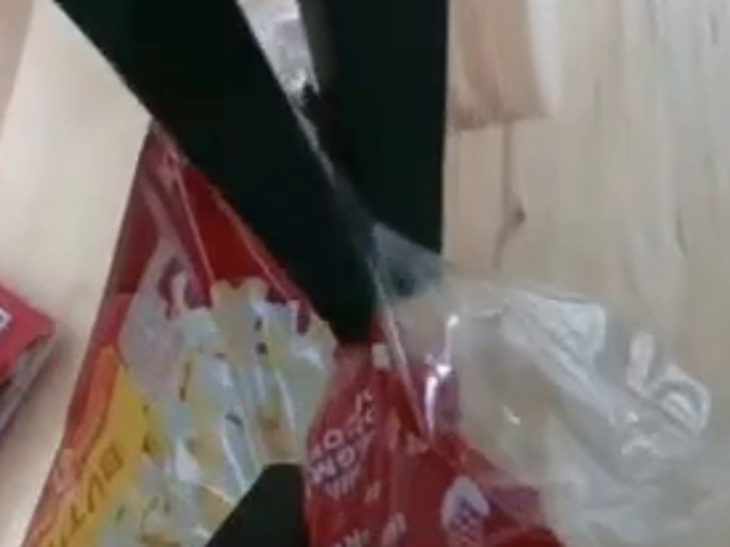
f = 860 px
Question: Would you say the point at (x=152, y=266) or the point at (x=234, y=540) is farther from the camera? Answer in a sentence.
Answer: The point at (x=152, y=266) lies farther out.

Question: whats closer to the camera the point at (x=388, y=354) or the point at (x=683, y=312)
Tell me briefly.
Answer: The point at (x=388, y=354), by the look of it.

Question: Give the depth of the bag at (x=224, y=460) relative to the camera. Report lengths in centimetres. Answer in a sentence.
Answer: It's roughly 11.7 centimeters from the lens.

